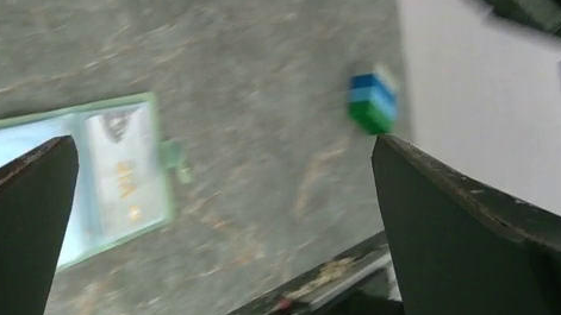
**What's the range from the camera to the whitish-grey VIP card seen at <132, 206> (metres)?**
The camera is 0.376 m from the whitish-grey VIP card seen at <132, 206>.

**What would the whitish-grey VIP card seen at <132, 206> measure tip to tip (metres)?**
I'd put the whitish-grey VIP card seen at <132, 206> at 0.091 m.

